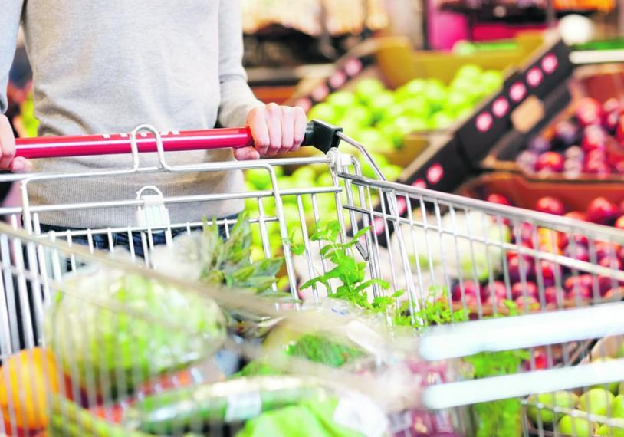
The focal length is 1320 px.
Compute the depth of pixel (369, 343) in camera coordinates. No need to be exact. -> It's roughly 4 ft from the lens.
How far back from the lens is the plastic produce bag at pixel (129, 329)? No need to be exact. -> Looks like 4 ft.
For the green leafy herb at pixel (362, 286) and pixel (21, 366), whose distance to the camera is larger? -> Looks like the green leafy herb at pixel (362, 286).
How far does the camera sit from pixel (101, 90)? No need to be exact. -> Maybe 6 ft.
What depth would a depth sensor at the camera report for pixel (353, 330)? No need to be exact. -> It's about 5 ft away.
